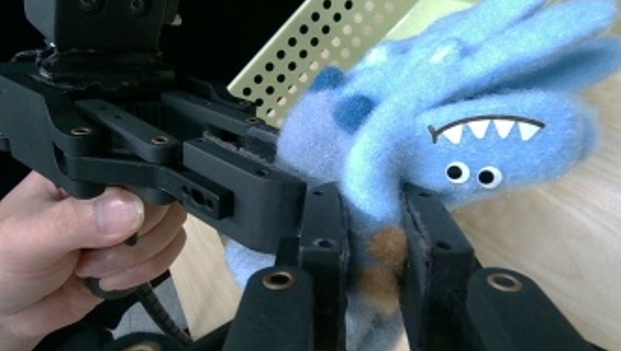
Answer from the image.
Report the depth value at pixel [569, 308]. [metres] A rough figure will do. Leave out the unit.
0.20
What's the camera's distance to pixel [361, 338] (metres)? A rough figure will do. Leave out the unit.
0.09
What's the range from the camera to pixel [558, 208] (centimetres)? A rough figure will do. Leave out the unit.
22
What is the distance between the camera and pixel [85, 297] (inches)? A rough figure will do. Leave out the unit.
8
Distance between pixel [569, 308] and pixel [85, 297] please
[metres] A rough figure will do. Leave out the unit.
0.24
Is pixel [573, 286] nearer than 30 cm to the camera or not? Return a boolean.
true
